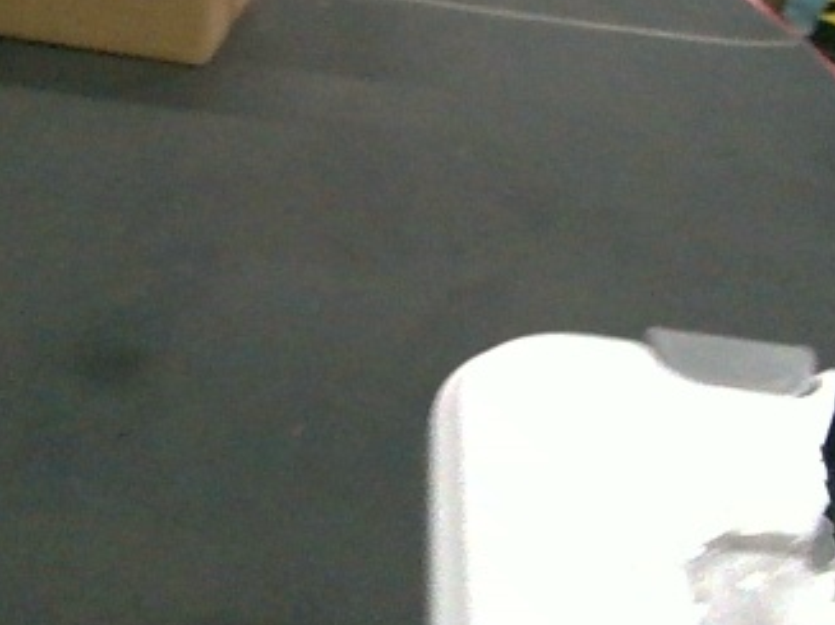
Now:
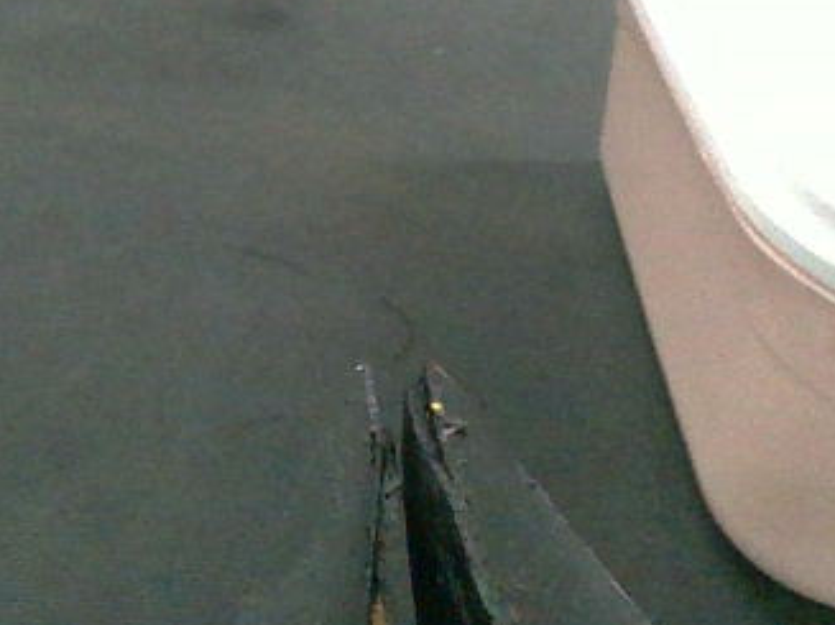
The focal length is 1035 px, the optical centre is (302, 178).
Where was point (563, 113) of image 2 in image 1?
[417, 548]
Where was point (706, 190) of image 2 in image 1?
out of view
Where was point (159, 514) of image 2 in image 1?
out of view
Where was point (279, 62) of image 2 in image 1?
[111, 436]
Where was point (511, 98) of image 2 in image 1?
[364, 517]
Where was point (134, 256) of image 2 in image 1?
out of view
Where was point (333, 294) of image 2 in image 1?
out of view
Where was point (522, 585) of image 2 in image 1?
on the gripper
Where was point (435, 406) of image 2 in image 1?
on the gripper
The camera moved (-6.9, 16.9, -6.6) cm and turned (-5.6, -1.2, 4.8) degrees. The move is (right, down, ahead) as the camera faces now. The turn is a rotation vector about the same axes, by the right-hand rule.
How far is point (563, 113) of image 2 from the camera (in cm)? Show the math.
Match in image 1: (417, 548)
Lens distortion: small
Without the rotation = (417, 548) rotated by (5.6, 1.2, -4.8) degrees = (461, 427)
Parallax in y = 427 - 113 = 314 px
Pixels from centre = 427 - 178 = 249 px
Depth = (focal length × move down - pixels from centre × move ahead) / parallax = (1035 × 16.9 - 249 × (-6.6)) / 314 = (17491.5 - (-1643.4)) / 314 = 19134.9 / 314 = 60.9 cm
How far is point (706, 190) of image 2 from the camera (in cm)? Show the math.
Match in image 1: out of view, so can't triangulate
Estimated depth ≈ 33.5 cm
